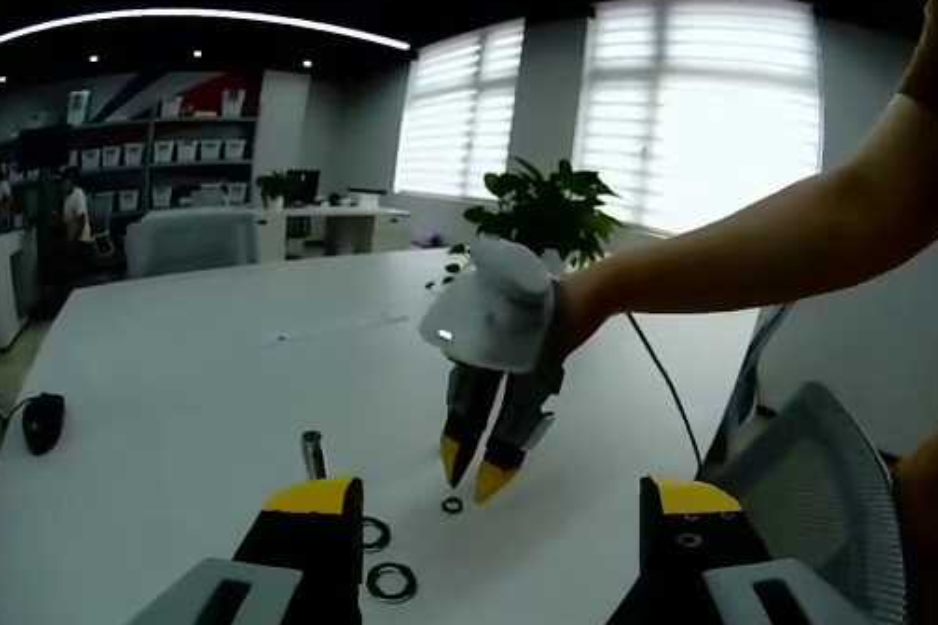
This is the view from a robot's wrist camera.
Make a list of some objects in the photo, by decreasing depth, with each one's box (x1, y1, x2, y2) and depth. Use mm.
white desk: [257, 205, 412, 261]; 3131 mm
black computer monitor: [285, 170, 319, 207]; 3129 mm
green potted plant: [255, 172, 287, 209]; 2759 mm
green potted plant: [440, 159, 619, 285]; 1004 mm

